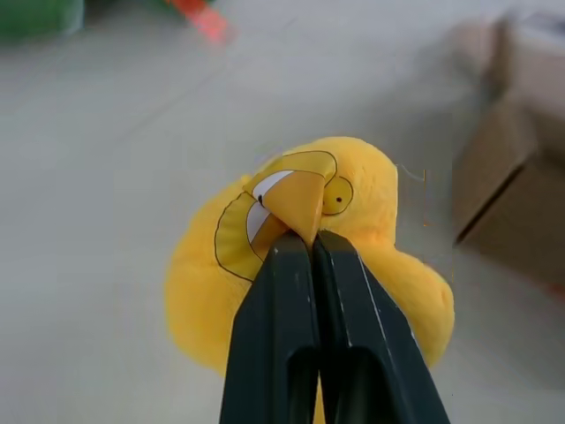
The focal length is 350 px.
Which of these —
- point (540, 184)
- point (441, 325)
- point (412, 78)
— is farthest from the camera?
point (412, 78)

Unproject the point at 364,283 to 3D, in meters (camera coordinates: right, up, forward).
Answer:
(0.016, -0.014, 0.068)

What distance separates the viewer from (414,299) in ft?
0.30

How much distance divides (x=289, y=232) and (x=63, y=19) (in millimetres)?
307

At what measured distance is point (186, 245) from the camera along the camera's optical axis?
0.12m

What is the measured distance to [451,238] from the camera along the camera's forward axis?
0.22 meters

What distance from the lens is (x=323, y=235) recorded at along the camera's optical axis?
9.6 cm

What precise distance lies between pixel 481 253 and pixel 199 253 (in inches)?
7.28

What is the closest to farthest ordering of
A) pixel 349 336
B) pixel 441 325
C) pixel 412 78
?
pixel 349 336, pixel 441 325, pixel 412 78

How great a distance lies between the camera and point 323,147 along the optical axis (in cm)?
11.7

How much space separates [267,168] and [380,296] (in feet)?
0.21

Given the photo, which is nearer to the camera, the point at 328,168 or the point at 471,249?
the point at 328,168

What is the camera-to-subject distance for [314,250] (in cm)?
8.8

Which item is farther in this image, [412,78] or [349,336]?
[412,78]

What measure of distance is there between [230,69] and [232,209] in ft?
0.68

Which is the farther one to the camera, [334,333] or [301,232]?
[301,232]

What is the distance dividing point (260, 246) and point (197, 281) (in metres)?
0.02

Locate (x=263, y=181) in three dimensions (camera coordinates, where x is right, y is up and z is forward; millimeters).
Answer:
(-6, 10, 113)

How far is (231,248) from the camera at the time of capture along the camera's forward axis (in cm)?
11.0

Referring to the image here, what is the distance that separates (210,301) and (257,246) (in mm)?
22

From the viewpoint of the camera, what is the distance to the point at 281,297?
0.06 m

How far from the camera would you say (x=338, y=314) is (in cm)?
6.2

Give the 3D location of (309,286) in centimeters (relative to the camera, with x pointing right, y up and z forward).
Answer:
(0.5, -1.4, 6.7)
